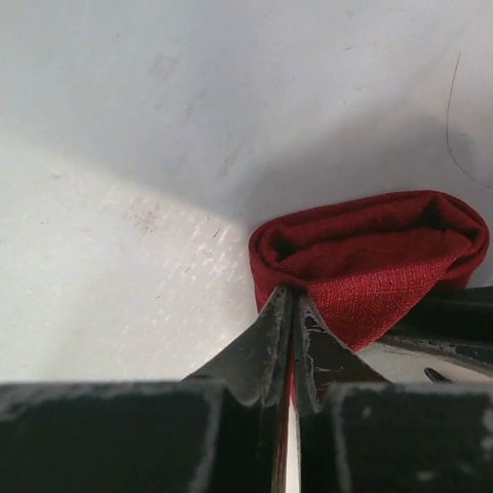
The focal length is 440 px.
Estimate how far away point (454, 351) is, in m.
0.15
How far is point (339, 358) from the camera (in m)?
0.09
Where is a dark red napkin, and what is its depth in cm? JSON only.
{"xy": [372, 251], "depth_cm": 15.5}
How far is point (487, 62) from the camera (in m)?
0.14
